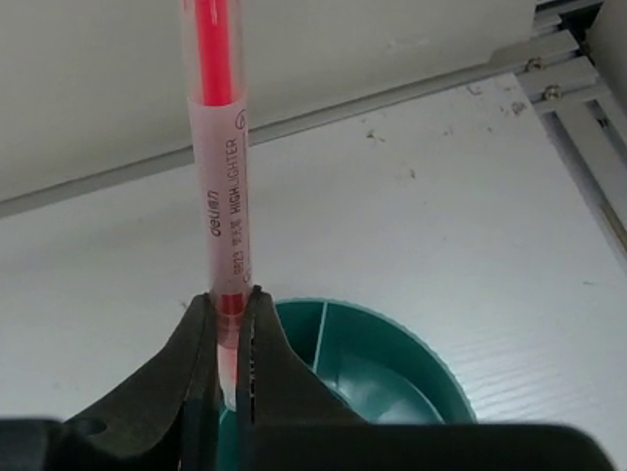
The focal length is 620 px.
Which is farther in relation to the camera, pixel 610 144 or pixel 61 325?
pixel 610 144

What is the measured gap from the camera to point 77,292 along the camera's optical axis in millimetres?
417

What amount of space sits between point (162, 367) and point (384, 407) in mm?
257

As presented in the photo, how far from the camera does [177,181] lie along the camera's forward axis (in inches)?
17.71

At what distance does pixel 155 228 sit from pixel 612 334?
0.969 feet

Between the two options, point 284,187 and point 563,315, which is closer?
point 563,315

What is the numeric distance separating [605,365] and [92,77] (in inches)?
13.97

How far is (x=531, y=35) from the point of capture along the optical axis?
48.0 cm

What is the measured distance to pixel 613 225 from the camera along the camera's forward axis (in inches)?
15.91

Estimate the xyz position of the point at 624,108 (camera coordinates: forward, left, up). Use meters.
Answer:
(0.458, -0.222, 0.091)

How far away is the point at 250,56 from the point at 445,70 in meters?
0.156

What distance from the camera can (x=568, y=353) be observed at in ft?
1.164

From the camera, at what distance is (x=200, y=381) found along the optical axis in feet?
0.298

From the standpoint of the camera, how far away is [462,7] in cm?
42.8

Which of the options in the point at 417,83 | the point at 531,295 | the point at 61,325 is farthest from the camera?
the point at 417,83

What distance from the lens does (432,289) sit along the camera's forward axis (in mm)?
384

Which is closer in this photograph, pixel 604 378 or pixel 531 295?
pixel 604 378

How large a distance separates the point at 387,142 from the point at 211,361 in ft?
1.174

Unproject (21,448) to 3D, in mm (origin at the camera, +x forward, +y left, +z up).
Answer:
(32, 16, -11)

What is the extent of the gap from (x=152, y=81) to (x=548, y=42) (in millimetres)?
297

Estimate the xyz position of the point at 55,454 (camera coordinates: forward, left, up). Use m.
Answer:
(0.033, 0.014, -0.012)

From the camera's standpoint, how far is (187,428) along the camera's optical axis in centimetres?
7.2

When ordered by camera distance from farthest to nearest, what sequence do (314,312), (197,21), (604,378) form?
(604,378) > (314,312) > (197,21)
